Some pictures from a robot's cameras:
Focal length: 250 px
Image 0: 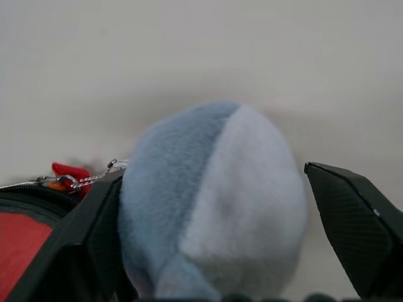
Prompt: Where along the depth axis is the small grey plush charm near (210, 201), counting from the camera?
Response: Approx. 0.068m

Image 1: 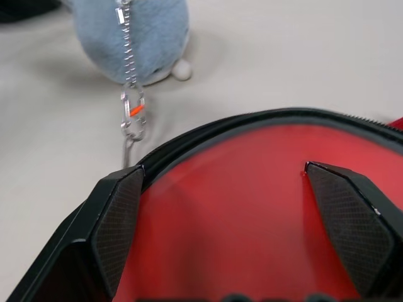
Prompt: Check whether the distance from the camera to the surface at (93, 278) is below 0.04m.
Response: No

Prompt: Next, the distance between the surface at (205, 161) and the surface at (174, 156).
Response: Approx. 0.014m

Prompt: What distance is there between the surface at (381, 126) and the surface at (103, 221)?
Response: Approx. 0.132m

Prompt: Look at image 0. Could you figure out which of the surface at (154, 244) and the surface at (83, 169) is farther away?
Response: The surface at (83, 169)

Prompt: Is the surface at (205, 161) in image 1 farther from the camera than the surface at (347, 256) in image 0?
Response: Yes

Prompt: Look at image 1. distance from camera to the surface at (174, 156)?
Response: Approx. 0.111m

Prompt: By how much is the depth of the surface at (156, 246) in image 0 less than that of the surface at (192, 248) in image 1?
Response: 0.023m

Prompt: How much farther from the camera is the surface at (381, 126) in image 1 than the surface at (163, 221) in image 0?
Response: 0.054m

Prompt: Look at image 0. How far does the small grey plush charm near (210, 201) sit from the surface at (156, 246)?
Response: Approx. 0.019m

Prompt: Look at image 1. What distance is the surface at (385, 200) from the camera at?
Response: Approx. 0.067m

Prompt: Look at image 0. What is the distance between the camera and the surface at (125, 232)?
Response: Approx. 0.074m

